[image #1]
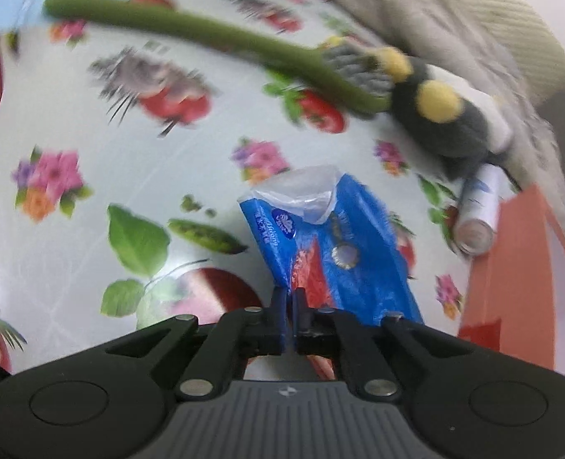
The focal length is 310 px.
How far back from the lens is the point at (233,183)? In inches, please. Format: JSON {"result_in": 9.5}
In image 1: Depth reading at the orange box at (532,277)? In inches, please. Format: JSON {"result_in": 10.1}
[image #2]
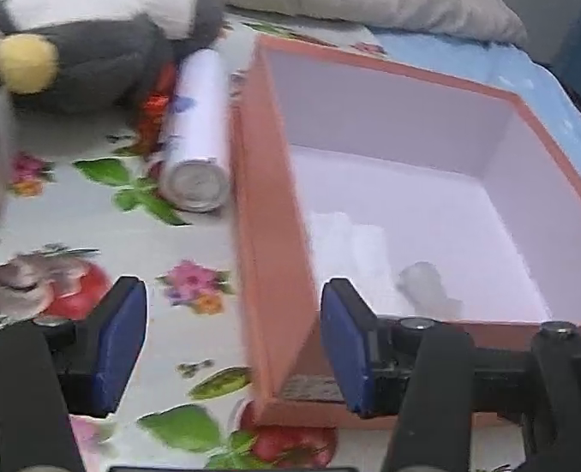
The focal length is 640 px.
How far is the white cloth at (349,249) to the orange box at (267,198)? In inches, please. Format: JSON {"result_in": 5.1}
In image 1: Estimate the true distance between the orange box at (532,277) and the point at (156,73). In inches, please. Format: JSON {"result_in": 17.1}
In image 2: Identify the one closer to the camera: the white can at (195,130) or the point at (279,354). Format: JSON {"result": "point at (279,354)"}
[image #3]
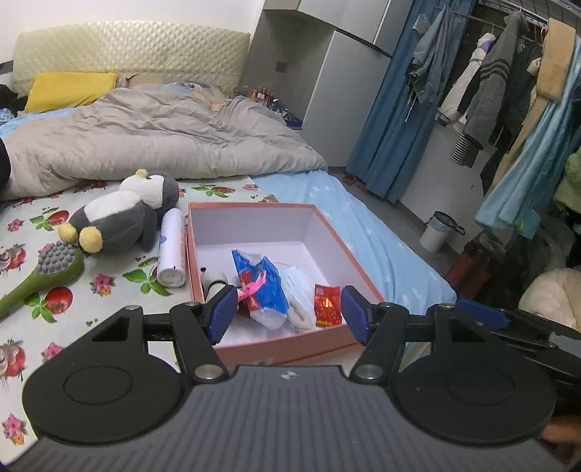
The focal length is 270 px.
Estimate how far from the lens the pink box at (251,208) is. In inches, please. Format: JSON {"result_in": 24.1}
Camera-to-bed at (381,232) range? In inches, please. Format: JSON {"result_in": 34.9}
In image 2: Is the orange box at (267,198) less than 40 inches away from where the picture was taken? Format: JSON {"result": true}
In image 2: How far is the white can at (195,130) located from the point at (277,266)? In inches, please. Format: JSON {"result_in": 7.3}
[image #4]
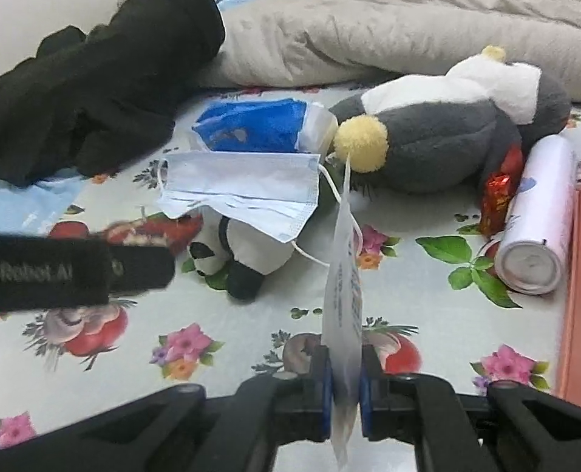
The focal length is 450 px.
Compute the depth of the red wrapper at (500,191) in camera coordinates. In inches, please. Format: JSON {"result_in": 14.7}
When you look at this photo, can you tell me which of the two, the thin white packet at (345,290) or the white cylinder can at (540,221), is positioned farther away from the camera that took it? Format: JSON {"result": "white cylinder can"}
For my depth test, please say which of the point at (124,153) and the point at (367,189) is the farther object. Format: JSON {"result": "point at (124,153)"}
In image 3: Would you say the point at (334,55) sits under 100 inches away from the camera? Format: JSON {"result": true}
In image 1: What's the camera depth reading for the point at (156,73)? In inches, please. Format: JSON {"result_in": 9.7}
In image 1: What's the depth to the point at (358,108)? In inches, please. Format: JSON {"result_in": 14.2}
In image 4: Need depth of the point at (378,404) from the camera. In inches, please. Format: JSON {"result_in": 3.6}
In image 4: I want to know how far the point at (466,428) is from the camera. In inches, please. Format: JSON {"result_in": 2.7}
